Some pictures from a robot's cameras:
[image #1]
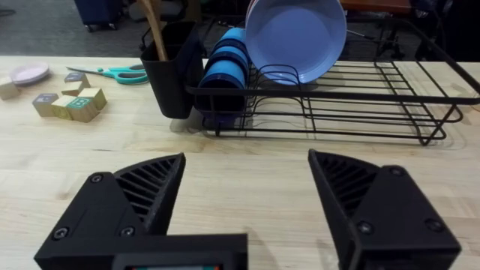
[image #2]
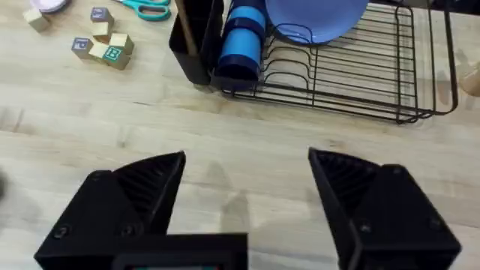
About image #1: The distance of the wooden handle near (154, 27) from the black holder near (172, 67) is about 8 centimetres.
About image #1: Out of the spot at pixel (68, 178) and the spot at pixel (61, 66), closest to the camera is the spot at pixel (68, 178).
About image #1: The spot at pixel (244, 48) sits 49 centimetres from the camera.
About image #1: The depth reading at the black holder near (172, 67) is 35 centimetres.
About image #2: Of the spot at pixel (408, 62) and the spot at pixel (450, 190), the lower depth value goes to the spot at pixel (450, 190).
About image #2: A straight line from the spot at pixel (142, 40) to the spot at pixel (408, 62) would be 55 centimetres long.
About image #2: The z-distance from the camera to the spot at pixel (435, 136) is 50 centimetres.
